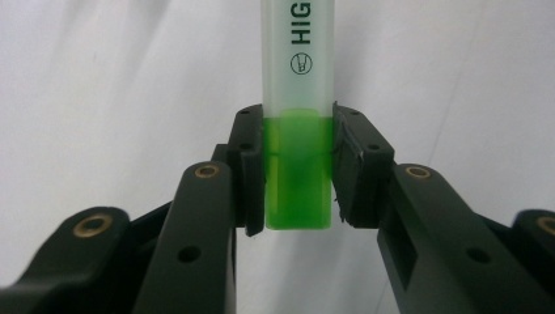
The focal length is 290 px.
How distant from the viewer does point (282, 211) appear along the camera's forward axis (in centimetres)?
9.1

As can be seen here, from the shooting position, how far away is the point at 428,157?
0.152m

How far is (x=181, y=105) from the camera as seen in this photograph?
175 mm

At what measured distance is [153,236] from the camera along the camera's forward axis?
0.071 m

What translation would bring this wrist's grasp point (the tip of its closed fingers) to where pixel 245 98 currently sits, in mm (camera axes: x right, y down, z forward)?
(-24, -30, 63)

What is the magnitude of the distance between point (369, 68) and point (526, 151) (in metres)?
0.090

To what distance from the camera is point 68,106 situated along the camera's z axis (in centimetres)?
18.7

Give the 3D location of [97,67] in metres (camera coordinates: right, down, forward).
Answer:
(-0.120, -0.060, 0.187)

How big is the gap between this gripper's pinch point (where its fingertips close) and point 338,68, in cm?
8.1

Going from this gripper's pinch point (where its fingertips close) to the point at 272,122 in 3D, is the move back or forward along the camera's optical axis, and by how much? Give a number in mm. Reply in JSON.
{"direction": "back", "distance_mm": 19}

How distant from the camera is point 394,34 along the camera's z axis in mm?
162

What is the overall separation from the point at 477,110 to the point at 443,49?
3.9 cm

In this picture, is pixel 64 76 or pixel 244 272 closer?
pixel 244 272

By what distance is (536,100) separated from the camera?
146mm

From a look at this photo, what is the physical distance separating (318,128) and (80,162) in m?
0.166

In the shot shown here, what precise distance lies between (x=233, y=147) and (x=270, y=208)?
0.024 metres

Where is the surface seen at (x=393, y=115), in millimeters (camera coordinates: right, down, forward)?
(64, -23, 158)

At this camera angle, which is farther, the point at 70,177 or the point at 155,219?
the point at 70,177

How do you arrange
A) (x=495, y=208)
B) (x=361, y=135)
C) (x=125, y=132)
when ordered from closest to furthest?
1. (x=361, y=135)
2. (x=495, y=208)
3. (x=125, y=132)

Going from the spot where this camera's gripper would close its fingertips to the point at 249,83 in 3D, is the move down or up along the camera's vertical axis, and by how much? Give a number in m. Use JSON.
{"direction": "up", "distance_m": 0.040}

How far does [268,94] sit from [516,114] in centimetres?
13.9

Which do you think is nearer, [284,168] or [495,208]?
[284,168]

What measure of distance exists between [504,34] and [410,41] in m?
0.048

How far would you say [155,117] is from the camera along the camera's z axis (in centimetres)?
17.7

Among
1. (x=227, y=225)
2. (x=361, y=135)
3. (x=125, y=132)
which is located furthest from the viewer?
(x=125, y=132)

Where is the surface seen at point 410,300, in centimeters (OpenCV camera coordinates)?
(3.1, 3.3, 6.5)

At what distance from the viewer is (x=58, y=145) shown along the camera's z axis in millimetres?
184
